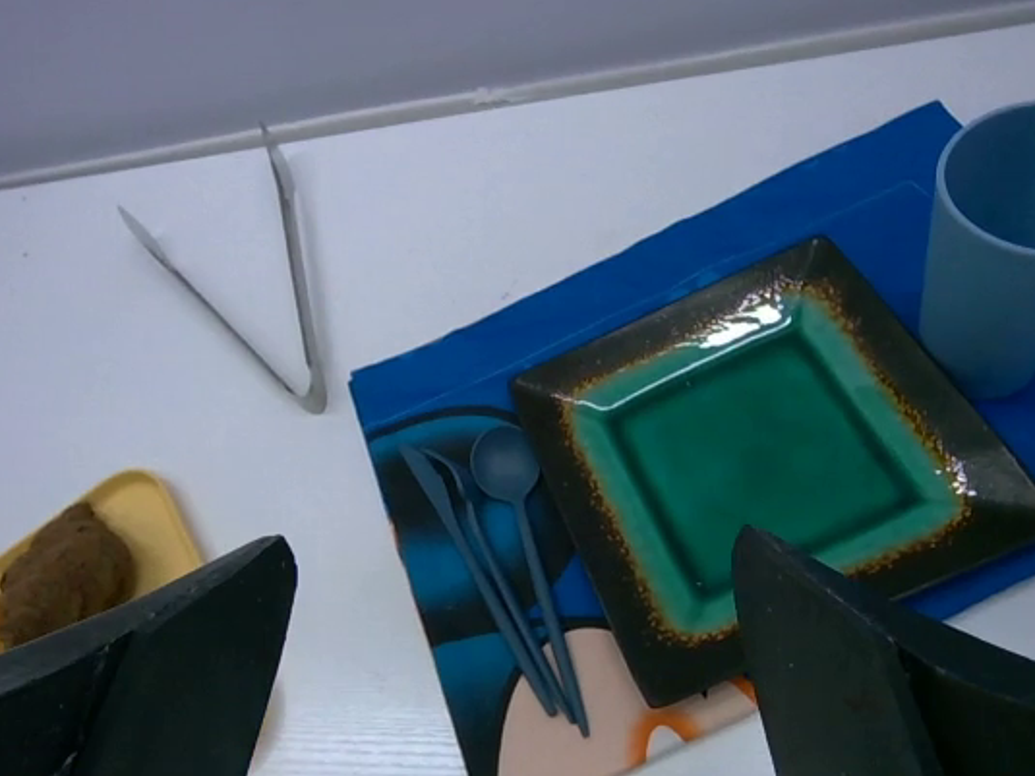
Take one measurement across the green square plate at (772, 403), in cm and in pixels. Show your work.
Actual size ~ 20.3 cm
Edges: (576, 546), (946, 379)
Size in pixels = sqrt((946 - 576)**2 + (546 - 379)**2) = 406 px
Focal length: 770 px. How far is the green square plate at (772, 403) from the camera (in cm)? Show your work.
Distance from the camera = focal length * actual size / size in pixels = 770 * 20.3 / 406 = 38.5 cm
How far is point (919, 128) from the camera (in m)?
0.481
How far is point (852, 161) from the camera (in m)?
0.485
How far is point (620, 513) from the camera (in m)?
0.396
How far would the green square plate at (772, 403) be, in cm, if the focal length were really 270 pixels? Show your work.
Distance from the camera = focal length * actual size / size in pixels = 270 * 20.3 / 406 = 13.5 cm
